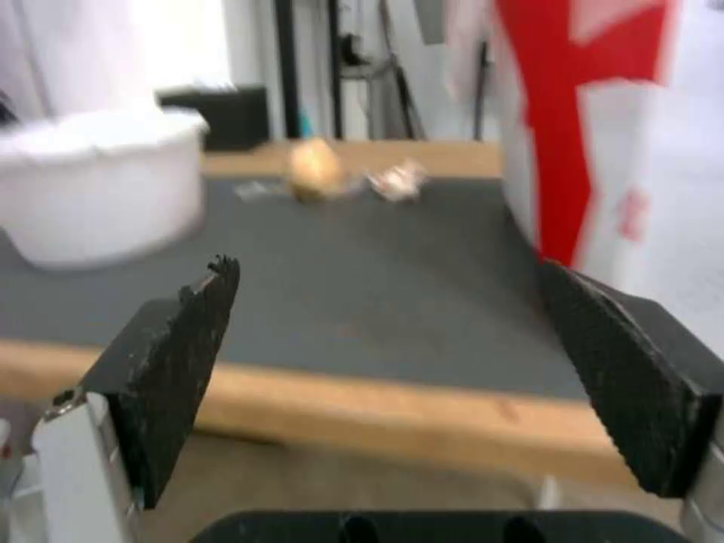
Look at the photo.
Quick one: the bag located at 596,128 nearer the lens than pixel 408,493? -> Yes
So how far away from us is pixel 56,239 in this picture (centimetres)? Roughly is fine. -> 36cm.
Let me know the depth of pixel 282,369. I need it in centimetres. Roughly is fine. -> That's 26cm.
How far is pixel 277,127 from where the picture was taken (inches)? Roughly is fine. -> 43in from the camera.
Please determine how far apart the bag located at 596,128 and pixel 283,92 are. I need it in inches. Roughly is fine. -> 35in
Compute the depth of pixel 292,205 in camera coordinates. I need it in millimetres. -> Somewhere near 512mm.
